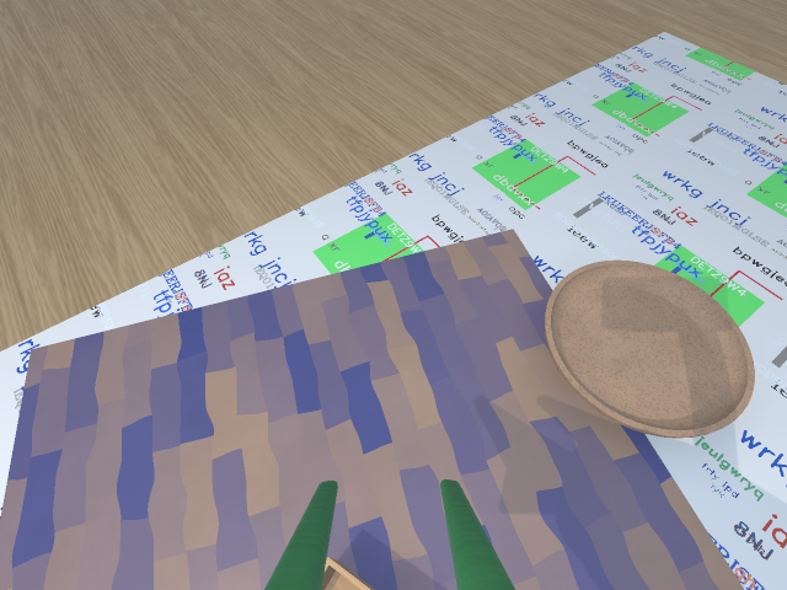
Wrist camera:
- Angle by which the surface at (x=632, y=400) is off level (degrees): 0
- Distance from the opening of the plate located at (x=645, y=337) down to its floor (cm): 1.5
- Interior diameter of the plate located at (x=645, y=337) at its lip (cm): 14.5
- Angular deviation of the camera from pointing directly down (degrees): 34
